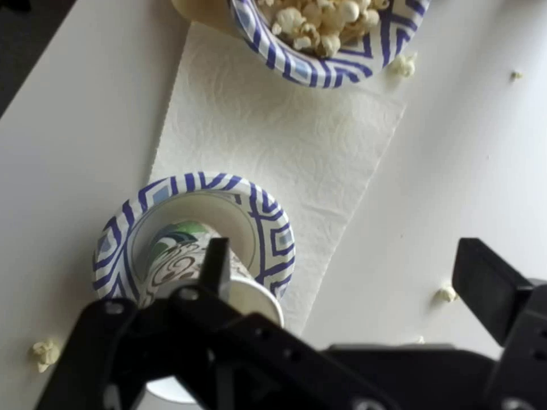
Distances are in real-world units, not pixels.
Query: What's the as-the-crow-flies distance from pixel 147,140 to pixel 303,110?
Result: 117 millimetres
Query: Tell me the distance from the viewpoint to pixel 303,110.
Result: 316 millimetres
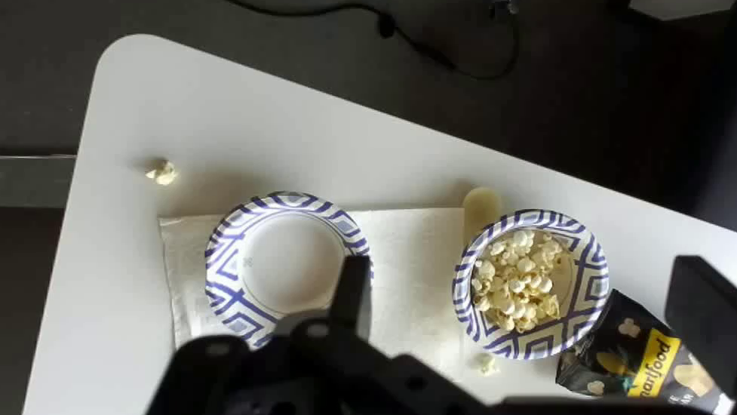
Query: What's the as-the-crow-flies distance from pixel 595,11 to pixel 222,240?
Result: 1097 millimetres
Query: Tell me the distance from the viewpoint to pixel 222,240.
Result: 495 millimetres
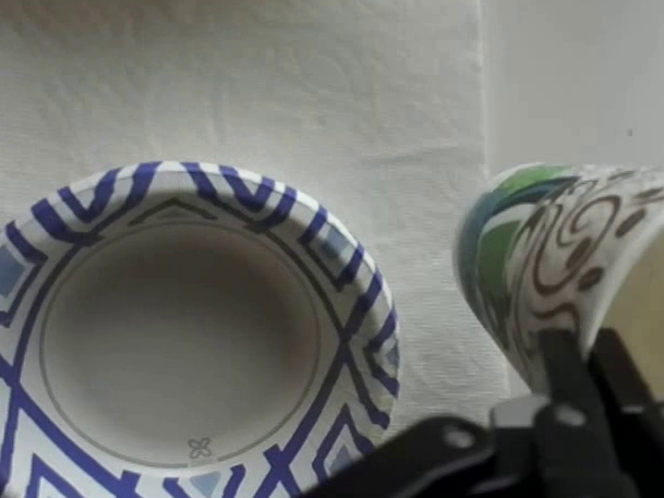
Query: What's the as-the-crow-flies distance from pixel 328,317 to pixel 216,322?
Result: 42 millimetres
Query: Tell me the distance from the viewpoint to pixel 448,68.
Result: 299 millimetres
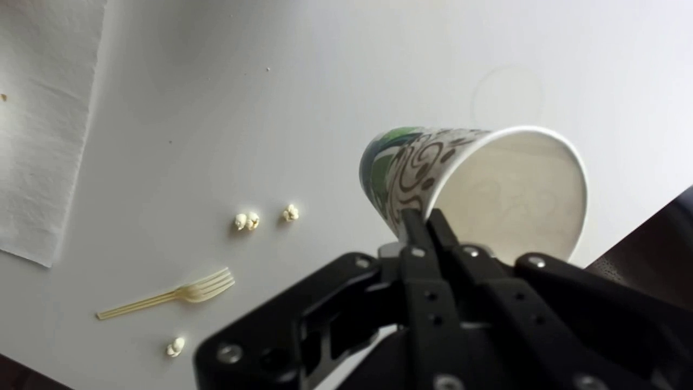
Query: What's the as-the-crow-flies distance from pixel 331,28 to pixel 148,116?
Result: 179 millimetres
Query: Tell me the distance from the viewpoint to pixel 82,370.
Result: 454 millimetres
